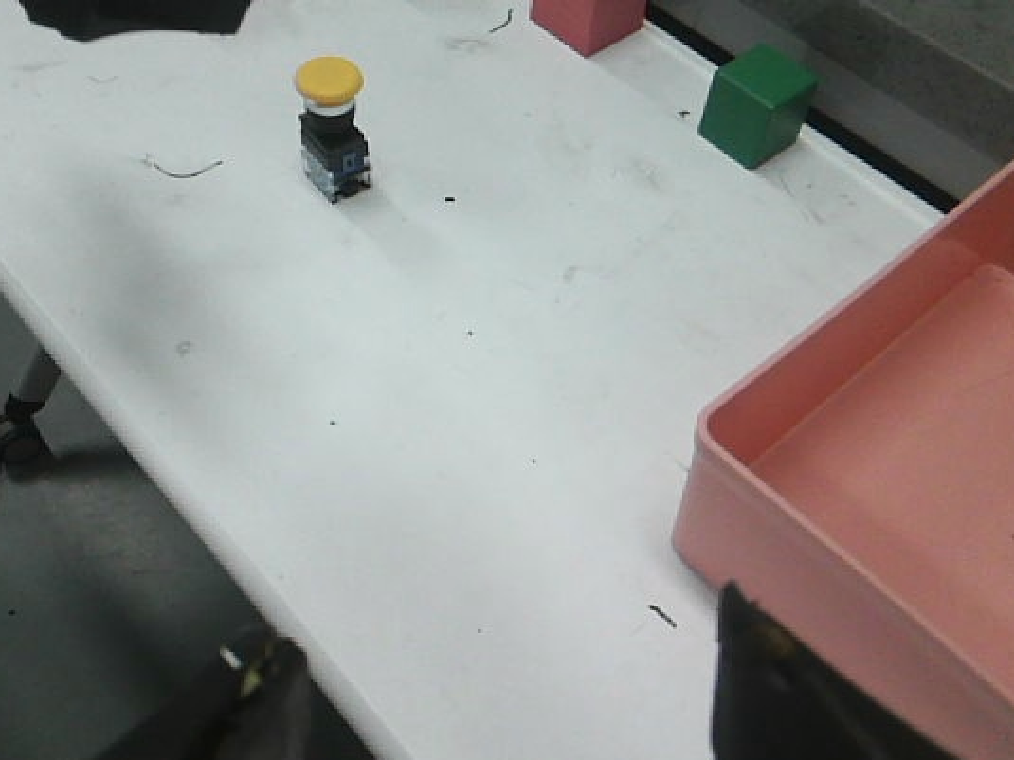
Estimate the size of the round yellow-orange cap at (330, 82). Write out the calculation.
Real span ~ 3.6 cm
Opposite edges: (296, 82), (362, 82)
Span in the image = 362 - 296 = 66 px
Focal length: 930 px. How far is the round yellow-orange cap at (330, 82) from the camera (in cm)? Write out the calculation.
Distance from the camera = focal length * real span / span in the image = 930 * 3.6 / 66 = 50.7 cm
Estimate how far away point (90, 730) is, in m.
1.150
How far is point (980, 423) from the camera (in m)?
0.506
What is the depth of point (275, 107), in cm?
61.8
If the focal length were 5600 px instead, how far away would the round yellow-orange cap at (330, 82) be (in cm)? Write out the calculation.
Distance from the camera = focal length * real span / span in the image = 5600 * 3.6 / 66 = 305.5 cm
